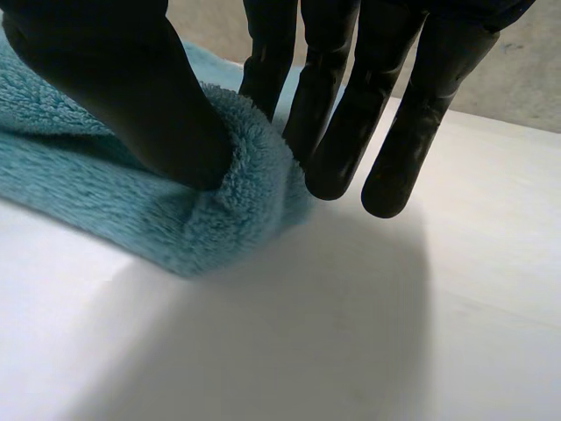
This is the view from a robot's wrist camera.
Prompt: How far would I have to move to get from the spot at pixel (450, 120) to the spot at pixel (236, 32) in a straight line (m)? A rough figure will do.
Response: The distance is about 0.41 metres.

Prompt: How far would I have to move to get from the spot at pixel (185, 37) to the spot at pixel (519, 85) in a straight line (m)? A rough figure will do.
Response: The distance is about 0.60 metres.

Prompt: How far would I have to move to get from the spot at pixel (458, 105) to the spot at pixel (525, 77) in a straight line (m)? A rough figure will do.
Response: The distance is about 0.10 metres.

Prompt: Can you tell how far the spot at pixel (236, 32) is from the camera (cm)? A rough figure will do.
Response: 64 centimetres from the camera.

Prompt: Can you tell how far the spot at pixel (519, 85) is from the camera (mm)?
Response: 545 millimetres or so.

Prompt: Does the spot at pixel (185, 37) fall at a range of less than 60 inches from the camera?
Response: Yep.

